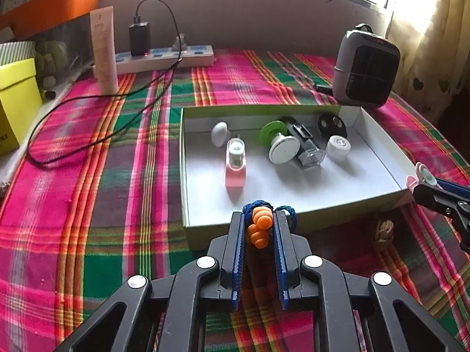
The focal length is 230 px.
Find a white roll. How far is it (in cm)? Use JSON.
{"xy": [338, 146], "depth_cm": 24.3}
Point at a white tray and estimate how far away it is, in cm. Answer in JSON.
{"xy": [382, 146], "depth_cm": 25.9}
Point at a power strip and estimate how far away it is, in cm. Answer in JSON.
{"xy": [164, 57], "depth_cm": 37.8}
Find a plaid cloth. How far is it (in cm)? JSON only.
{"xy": [111, 205], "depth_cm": 17.1}
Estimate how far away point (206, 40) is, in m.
0.541
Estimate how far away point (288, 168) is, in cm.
23.3
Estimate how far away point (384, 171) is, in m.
0.250
